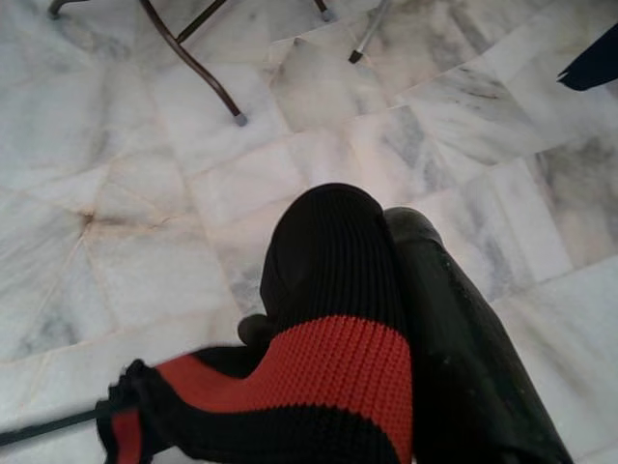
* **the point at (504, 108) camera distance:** 107.1 cm
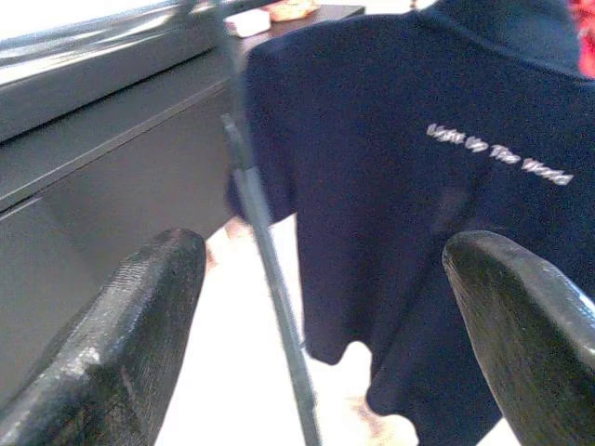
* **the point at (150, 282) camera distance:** 6.9 cm
